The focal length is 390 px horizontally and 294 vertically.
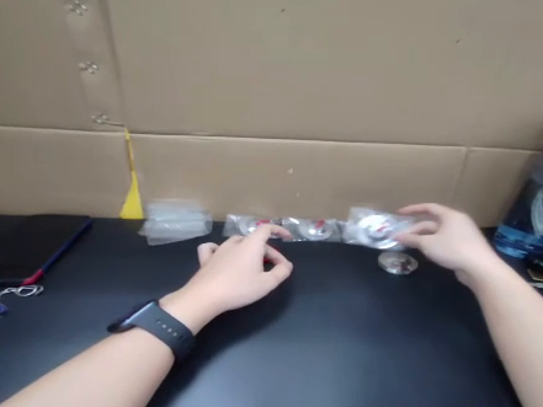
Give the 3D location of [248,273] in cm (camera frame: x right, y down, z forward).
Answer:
(-2.1, 9.1, 37.9)

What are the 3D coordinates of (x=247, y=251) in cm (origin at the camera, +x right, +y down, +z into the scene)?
(-2.3, 6.5, 39.7)

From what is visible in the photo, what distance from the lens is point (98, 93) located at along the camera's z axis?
1.570 feet

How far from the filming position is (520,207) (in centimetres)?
52.3

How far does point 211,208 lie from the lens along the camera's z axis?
0.590 m

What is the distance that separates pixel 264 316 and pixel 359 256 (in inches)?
7.00

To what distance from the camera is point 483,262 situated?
366 millimetres

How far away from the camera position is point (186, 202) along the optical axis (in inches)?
22.72

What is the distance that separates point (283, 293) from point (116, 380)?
21.7cm

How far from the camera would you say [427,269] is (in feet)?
1.660

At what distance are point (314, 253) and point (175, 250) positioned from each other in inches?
7.24

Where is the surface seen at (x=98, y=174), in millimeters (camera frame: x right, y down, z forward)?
(-231, -51, 547)

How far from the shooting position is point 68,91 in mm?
473

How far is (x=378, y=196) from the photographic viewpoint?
0.582m

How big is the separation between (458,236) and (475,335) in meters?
0.153

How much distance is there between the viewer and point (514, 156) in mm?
532

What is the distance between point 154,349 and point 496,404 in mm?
318
